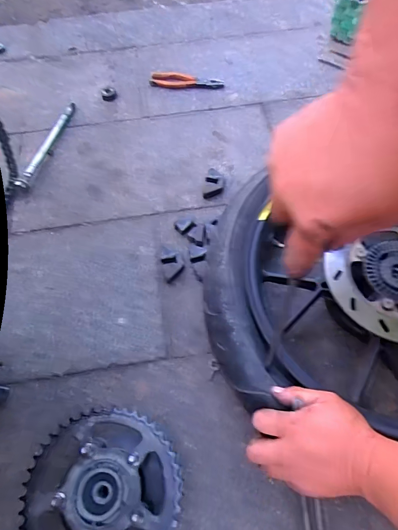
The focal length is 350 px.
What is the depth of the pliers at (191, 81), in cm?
93.5
